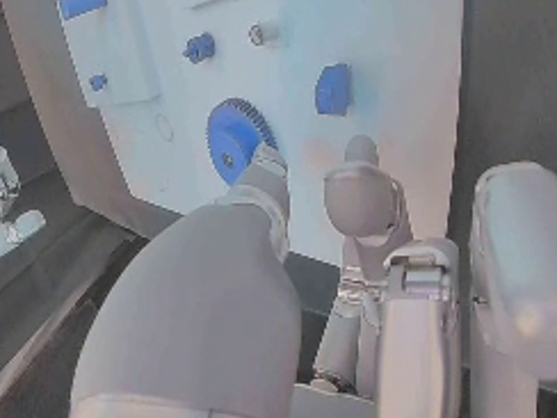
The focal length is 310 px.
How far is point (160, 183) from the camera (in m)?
0.331
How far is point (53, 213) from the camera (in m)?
1.042
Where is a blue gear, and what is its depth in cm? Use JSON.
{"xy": [233, 131], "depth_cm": 20.3}
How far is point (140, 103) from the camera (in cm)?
27.6
